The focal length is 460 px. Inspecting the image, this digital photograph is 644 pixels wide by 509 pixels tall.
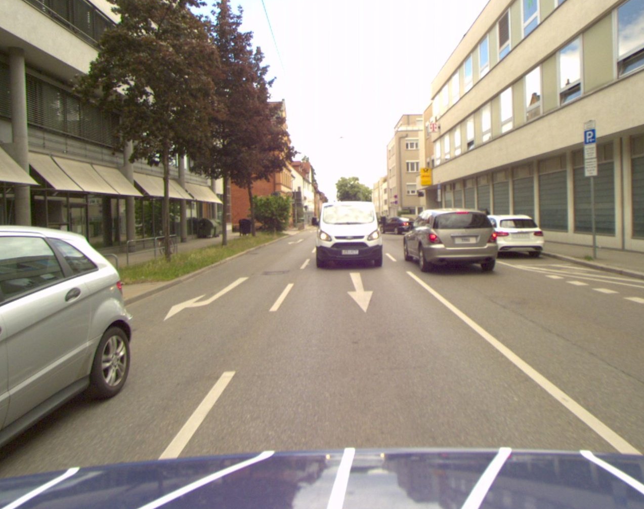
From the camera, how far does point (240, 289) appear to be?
11.2 meters

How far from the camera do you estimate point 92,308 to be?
4186 mm

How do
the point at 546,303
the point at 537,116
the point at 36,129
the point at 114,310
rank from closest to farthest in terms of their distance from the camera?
the point at 114,310, the point at 546,303, the point at 36,129, the point at 537,116

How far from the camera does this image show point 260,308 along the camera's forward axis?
887 cm

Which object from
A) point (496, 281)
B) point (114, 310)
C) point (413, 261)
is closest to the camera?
point (114, 310)

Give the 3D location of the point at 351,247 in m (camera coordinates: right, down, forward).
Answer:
(0.90, -0.24, 13.01)

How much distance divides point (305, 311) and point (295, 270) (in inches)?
234

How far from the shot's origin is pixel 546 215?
21.1 m

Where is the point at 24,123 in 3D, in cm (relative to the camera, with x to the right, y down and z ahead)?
(-921, -414, 1477)

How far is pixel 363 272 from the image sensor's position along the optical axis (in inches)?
515

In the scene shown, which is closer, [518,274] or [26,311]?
[26,311]

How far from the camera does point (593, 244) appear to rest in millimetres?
16959

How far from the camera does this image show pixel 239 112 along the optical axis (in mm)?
21640

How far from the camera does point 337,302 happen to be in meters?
8.92

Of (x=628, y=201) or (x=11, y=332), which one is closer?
(x=11, y=332)

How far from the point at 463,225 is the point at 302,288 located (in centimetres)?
411

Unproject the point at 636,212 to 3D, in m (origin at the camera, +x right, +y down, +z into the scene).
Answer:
(10.46, -1.41, 14.52)

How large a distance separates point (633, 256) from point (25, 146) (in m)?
19.3

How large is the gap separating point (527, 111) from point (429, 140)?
2821 centimetres

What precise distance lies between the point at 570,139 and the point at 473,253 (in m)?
9.30

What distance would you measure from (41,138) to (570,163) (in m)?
20.4

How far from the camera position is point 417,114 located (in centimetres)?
5625
